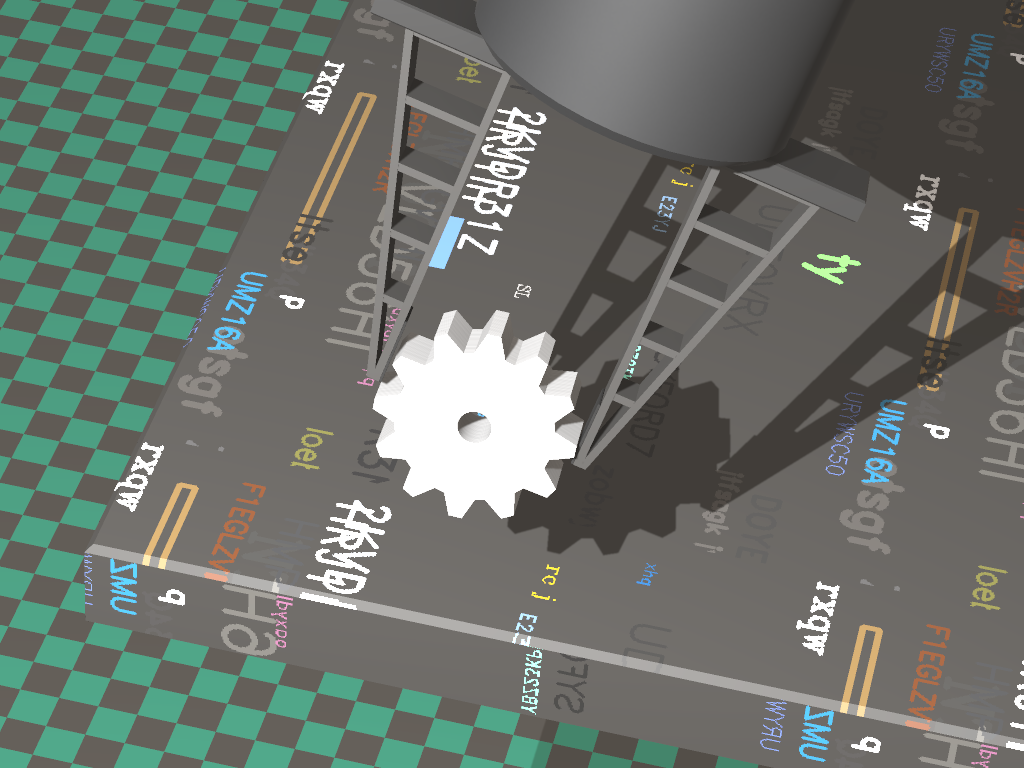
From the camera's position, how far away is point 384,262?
90.6 centimetres

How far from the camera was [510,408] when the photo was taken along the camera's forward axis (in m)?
0.916

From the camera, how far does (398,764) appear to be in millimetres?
2267

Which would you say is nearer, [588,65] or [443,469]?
[588,65]

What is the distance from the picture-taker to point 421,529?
3.383ft

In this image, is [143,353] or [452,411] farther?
[143,353]

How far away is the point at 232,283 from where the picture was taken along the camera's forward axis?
1108 mm

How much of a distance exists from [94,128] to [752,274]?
1884mm

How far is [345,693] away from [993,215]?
1206 mm

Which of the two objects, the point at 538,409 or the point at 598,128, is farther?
the point at 538,409

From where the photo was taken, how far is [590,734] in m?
2.297

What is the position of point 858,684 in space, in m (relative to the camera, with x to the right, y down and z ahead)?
(0.093, 0.080, 0.996)

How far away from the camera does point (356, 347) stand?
1.089 meters

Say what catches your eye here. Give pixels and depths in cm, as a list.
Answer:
- gear (491,388): 91.4 cm

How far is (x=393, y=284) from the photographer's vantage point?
0.917 m

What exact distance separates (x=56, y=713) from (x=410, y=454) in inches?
54.82

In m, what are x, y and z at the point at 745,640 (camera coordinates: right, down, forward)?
(0.063, 0.069, 1.006)

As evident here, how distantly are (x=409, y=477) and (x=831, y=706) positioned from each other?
0.142 meters
